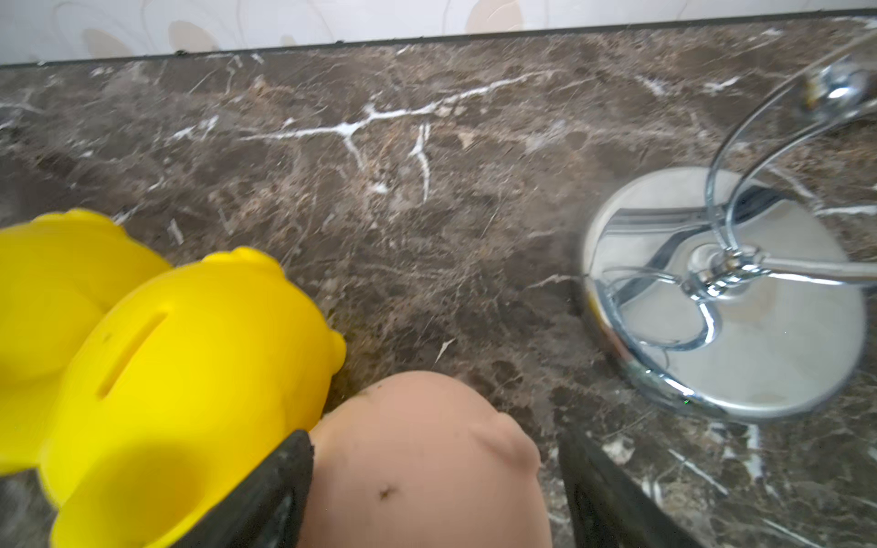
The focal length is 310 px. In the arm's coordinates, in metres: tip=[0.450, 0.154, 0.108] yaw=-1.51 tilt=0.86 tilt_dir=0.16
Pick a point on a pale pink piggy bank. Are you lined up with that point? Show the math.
Pale pink piggy bank: at (427, 465)
Going straight down, the gripper lands at: (438, 447)
Error right in the image ≈ -0.003 m
Error up in the image ≈ -0.004 m
Image right, in the arm's axes = (cos(yaw), sin(yaw)) = (cos(-1.51), sin(-1.51)) = (0.061, -0.998)
Image up, in the arm's axes = (-sin(yaw), cos(yaw)) = (0.998, 0.061)
Move = error right * image right + error up * image up = -0.003 * (0.061, -0.998) + (-0.004) * (0.998, 0.061) = (-0.004, 0.003) m
Goal = tip + move = (0.450, 0.154) + (-0.004, 0.003) = (0.446, 0.157) m
Distance to move = sqrt((-0.004)^2 + 0.003^2) = 0.005 m
Lined up (within 0.02 m)? 0.005 < 0.02, so yes
